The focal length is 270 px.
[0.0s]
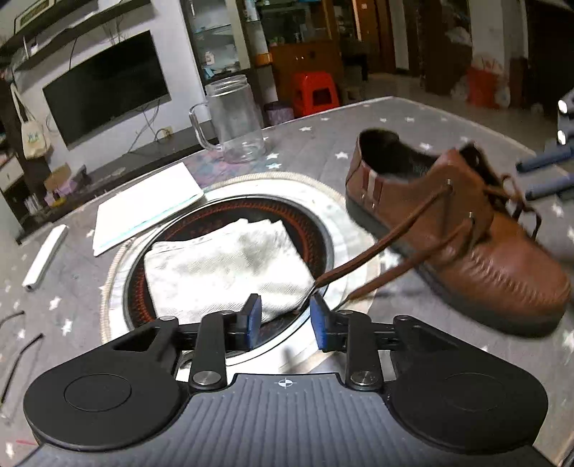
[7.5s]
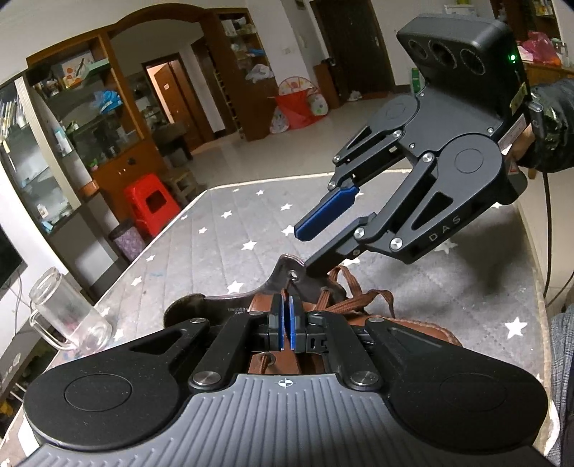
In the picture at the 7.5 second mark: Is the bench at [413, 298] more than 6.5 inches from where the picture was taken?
yes

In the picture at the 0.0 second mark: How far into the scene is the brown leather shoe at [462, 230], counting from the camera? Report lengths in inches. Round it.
6 inches

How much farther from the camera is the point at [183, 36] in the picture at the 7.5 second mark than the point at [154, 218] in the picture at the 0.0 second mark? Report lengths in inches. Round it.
121 inches

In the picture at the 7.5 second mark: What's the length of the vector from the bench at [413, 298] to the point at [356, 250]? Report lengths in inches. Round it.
5 inches

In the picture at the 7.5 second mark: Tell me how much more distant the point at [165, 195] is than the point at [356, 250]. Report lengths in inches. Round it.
77 inches

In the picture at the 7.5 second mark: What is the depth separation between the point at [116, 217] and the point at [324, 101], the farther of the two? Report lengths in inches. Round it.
63 inches

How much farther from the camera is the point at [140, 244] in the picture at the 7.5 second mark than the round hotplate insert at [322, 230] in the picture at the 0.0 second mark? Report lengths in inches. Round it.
63 inches

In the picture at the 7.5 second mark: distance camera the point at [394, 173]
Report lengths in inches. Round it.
18 inches

